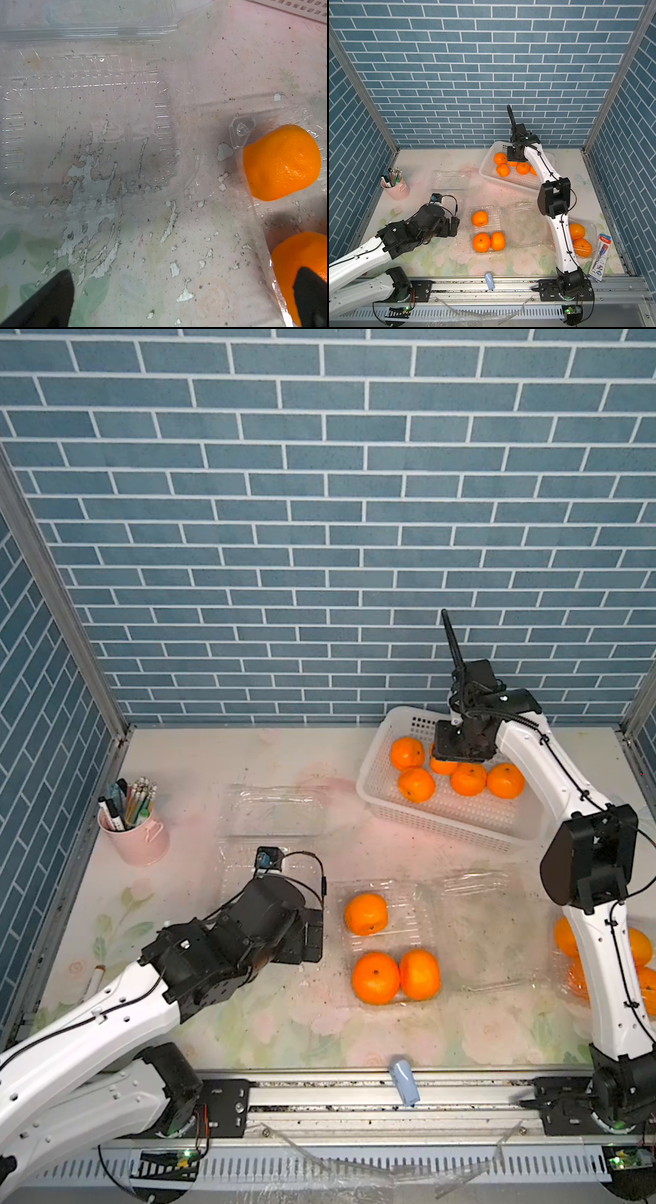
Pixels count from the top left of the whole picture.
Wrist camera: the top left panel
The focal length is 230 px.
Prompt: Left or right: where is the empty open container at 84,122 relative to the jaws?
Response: left

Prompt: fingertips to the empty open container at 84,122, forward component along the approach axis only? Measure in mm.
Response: about 161 mm

